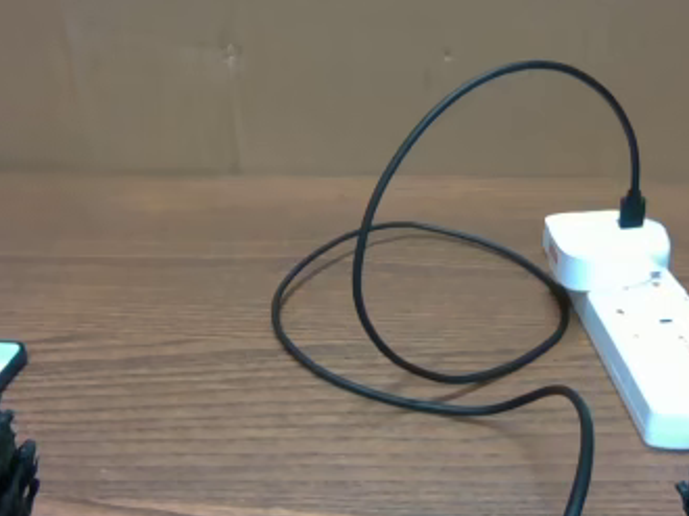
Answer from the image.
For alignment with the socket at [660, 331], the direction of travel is right.
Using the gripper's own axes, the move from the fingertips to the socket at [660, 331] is 15.7 cm right, 14.8 cm down and 23.8 cm forward.
